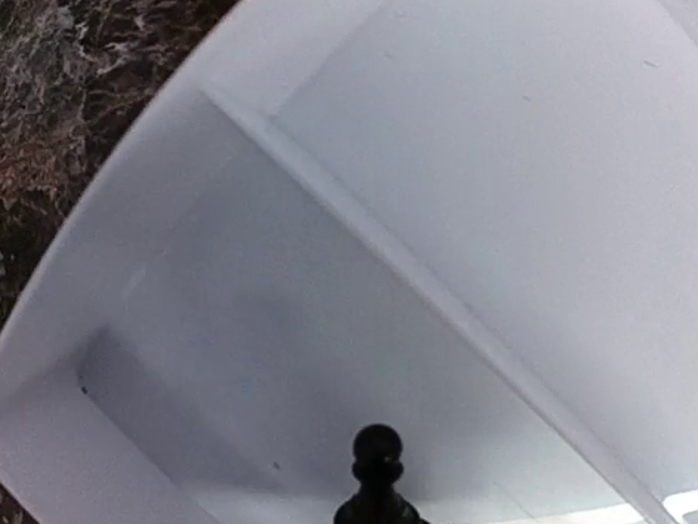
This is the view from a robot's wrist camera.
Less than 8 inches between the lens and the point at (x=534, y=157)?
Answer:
Yes.
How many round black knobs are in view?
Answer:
There is one round black knob in view.
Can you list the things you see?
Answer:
I see a white divided tray, a dark marbled surface and a black object with a rounded knob on top.
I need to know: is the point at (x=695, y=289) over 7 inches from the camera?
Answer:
No.
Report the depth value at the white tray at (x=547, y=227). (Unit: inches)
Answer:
4
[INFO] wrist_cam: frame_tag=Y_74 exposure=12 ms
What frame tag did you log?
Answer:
The frame tag is Y_74.
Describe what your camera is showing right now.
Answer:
A white tray with a raised divider fills most of the view, with a dark marbled surface past its curved edge and a black, knob-topped object at the bottom.
